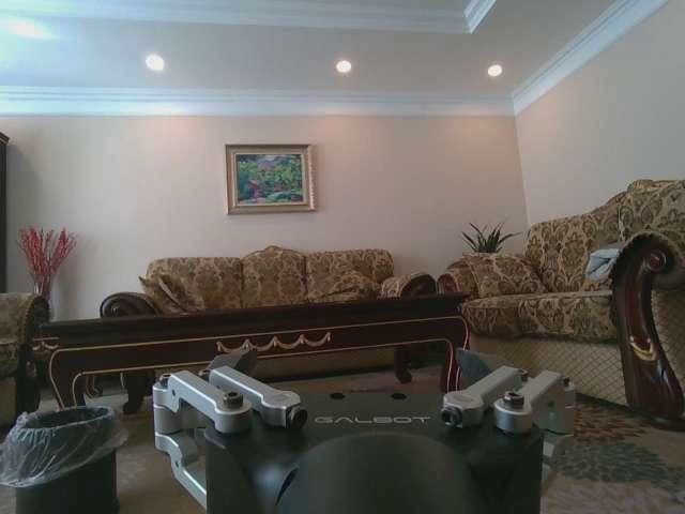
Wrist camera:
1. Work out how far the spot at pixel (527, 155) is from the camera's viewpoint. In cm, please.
402.9 cm.
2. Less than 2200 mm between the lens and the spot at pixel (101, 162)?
Nope
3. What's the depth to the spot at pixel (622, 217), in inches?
Roughly 83.3 in.
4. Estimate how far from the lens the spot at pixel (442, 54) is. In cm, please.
It's 336.9 cm away.
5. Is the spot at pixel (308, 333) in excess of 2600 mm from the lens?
Nope
